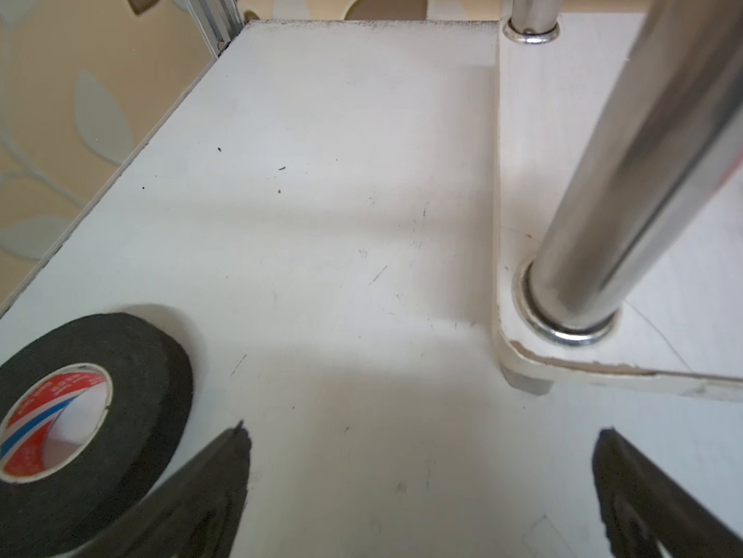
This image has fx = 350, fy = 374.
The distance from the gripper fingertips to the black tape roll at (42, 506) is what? 14.4 centimetres.
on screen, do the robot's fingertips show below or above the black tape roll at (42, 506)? Above.
